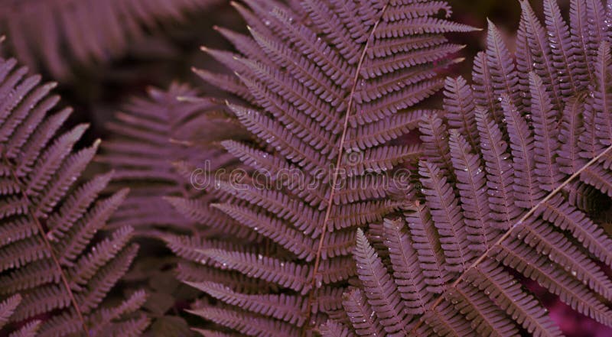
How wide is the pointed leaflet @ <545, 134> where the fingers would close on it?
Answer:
approx. 1.8 centimeters
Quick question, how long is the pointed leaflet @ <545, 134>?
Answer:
approx. 9.0 centimeters
